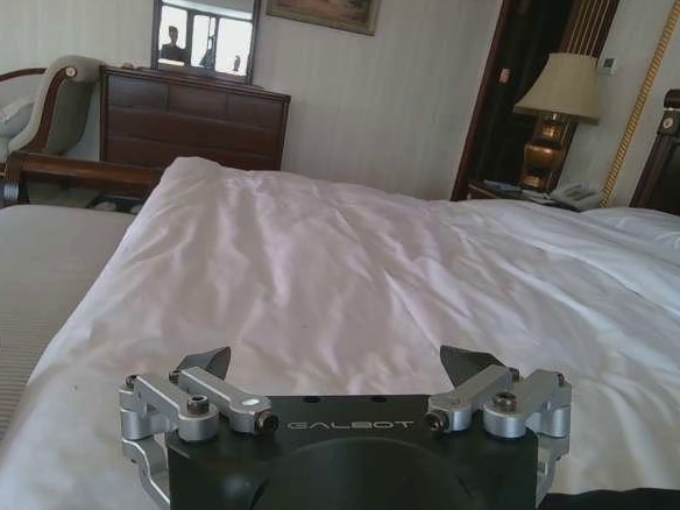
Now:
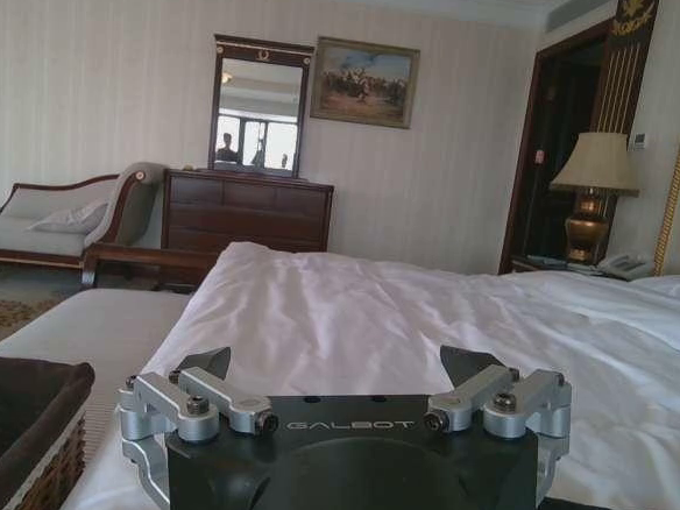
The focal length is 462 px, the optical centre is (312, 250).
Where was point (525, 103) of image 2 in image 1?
[496, 15]
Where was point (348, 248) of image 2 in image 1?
[303, 163]
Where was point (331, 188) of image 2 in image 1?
[287, 97]
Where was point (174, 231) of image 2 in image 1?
[113, 138]
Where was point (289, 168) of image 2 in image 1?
[242, 72]
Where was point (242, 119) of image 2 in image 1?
[190, 11]
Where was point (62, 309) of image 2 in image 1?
out of view
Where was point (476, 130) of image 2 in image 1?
[443, 43]
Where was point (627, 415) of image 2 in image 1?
[590, 365]
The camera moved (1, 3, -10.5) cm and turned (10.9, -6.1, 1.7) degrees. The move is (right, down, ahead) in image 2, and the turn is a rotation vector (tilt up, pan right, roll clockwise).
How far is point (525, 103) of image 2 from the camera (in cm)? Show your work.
Same point in image 1: (496, 15)
Lens distortion: small
With the camera's turn undone = (496, 15) rotated by (-10.9, 6.1, -1.7) degrees = (533, 103)
Parallax in x = 533 - 525 = 8 px, too small to triangulate
Depth by eye ≈ 372.3 cm
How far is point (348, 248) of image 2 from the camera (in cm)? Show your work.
Same point in image 1: (303, 163)
Lens distortion: small
With the camera's turn undone = (303, 163) rotated by (-10.9, 6.1, -1.7) degrees = (351, 251)
Parallax in x = 351 - 348 = 3 px, too small to triangulate
Depth by eye ≈ 378.6 cm
